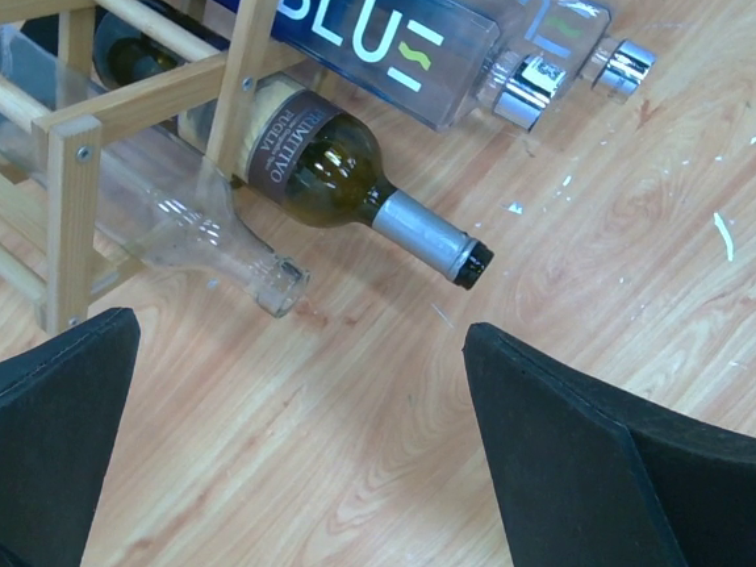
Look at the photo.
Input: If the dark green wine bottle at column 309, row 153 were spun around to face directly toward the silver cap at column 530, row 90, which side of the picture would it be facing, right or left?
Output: right
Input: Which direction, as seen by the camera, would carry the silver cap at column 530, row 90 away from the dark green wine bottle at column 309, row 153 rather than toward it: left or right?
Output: right
